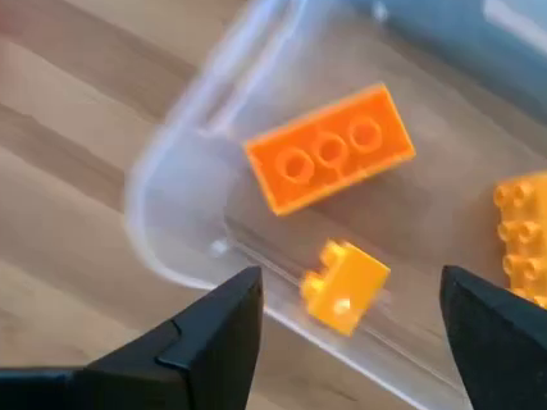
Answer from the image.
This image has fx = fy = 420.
<question>Turn the photo upside down with a half-turn. Is the yellow-orange block located at (537, 199) then to the right or left of the orange block located at (343, 142)?</question>
<answer>left</answer>
<question>To push the yellow-orange block located at (537, 199) closer to the orange block located at (343, 142), which way in the camera image should the gripper shove it, left or right?</question>
<answer>left</answer>
